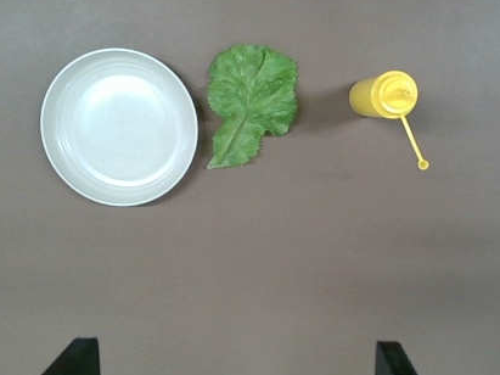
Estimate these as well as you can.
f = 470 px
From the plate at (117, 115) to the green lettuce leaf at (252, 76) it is 7.2 inches.
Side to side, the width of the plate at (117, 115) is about 8.0 inches.
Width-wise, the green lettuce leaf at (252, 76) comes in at 4.2 inches.
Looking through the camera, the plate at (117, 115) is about 24.0 inches away.
